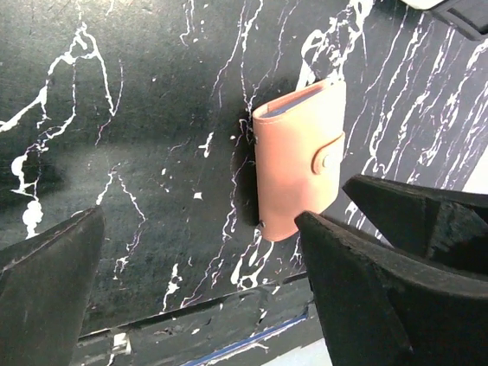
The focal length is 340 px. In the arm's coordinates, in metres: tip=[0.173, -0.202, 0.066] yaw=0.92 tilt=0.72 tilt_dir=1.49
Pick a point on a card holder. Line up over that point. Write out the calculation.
Card holder: pixel (298, 127)
Going straight down, the gripper lands at: (145, 172)
Gap right in the picture ≈ 0.095 m
Gap up in the picture ≈ 0.012 m
Picture right, in the arm's axes = (cos(yaw), sin(yaw)) = (cos(0.92), sin(0.92)) = (0.606, 0.796)
Picture up, in the arm's axes = (-sin(yaw), cos(yaw)) = (-0.796, 0.606)
Move = gap right × picture right + gap up × picture up = 0.095 × (0.606, 0.796) + 0.012 × (-0.796, 0.606) = (0.048, 0.083) m
Goal = tip + move = (0.173, -0.202) + (0.048, 0.083) = (0.221, -0.119) m
Distance to move = √(0.048² + 0.083²) = 0.096 m
Already lined up (within 0.02 m)? 0.096 ≥ 0.02, so no
